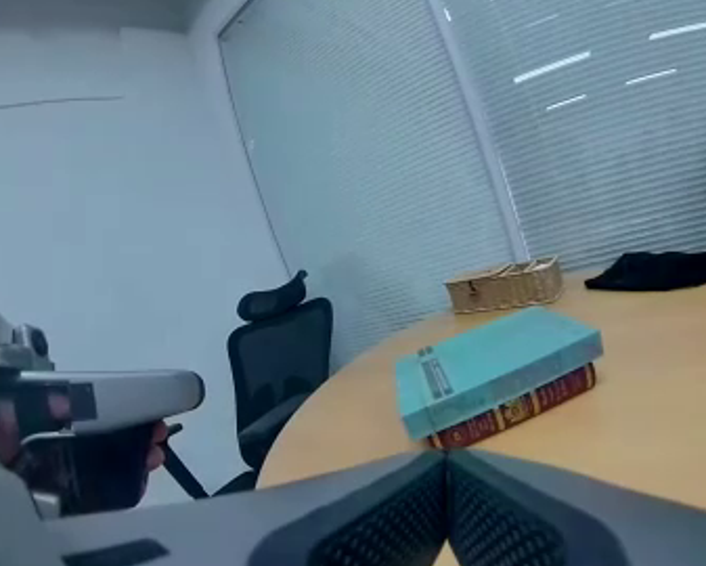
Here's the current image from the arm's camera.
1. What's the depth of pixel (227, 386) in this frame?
About 1356 millimeters from the camera.
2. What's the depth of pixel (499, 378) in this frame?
About 300 millimeters from the camera.
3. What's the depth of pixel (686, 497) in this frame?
About 122 millimeters from the camera.
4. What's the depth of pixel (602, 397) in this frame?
About 280 millimeters from the camera.
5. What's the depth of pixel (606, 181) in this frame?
About 662 millimeters from the camera.
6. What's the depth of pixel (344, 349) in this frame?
About 1478 millimeters from the camera.
